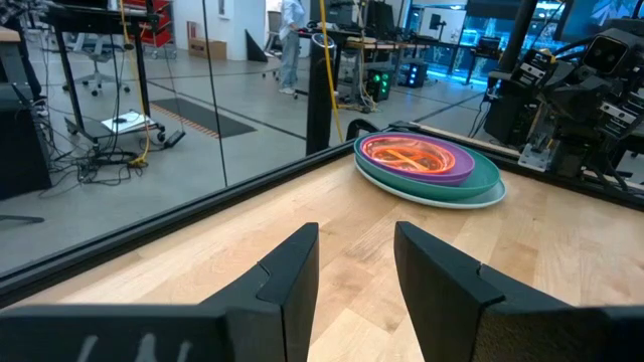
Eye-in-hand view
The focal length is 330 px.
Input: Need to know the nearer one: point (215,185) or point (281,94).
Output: Point (215,185)
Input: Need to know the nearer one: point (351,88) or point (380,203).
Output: Point (380,203)
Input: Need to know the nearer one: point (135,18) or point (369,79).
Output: Point (135,18)
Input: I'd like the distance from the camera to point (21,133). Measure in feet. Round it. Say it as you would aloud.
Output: Six feet
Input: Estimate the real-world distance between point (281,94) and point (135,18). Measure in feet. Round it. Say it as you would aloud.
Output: Nine feet
